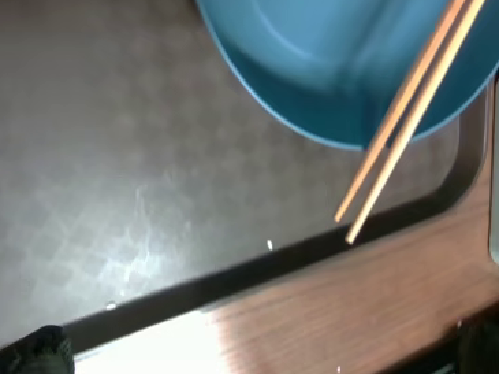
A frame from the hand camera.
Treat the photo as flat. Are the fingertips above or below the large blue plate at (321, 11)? Below.
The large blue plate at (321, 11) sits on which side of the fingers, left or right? Right.
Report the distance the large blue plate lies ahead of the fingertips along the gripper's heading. 19.5cm.
